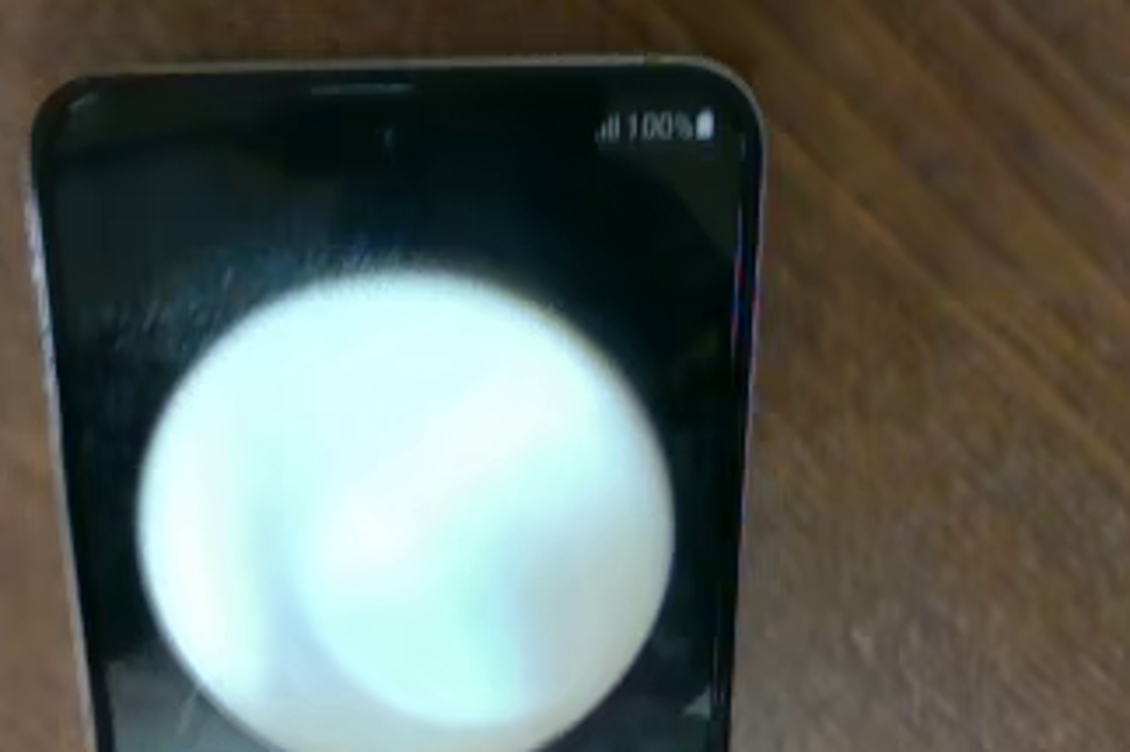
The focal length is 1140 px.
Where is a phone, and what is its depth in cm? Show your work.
Location: (400, 260)
Endpoints: (75, 585), (736, 585)
Span in the image = 736 - 75 = 661 px
Actual span ≈ 7.3 cm
Depth = focal length × actual span / span in the image = 1140 × 7.3 / 661 = 12.6 cm
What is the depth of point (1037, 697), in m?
0.140
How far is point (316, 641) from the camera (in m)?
0.125
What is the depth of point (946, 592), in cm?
13.6
